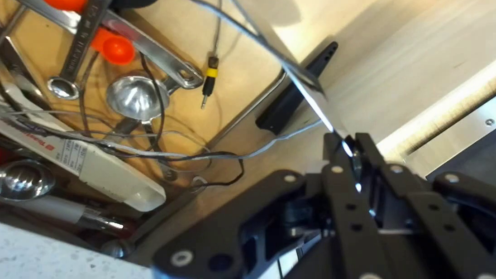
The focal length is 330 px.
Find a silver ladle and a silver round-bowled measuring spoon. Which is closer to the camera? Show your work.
Silver ladle: pixel (131, 92), depth ≈ 23.4 cm
Silver round-bowled measuring spoon: pixel (24, 180), depth ≈ 26.3 cm
Compare the depths: 23.4 < 26.3
Closer to the camera: silver ladle
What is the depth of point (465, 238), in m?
0.08
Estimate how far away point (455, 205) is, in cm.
11.4
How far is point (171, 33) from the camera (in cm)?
22.1
